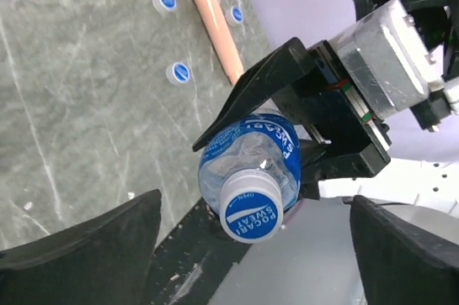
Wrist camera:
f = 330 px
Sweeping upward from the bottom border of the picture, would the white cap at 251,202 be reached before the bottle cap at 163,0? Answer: yes
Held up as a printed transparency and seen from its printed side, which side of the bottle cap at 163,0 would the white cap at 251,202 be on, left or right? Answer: right
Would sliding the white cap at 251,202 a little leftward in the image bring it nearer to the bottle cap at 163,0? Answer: yes
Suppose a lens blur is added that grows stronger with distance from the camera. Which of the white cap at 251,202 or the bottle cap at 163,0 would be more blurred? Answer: the bottle cap
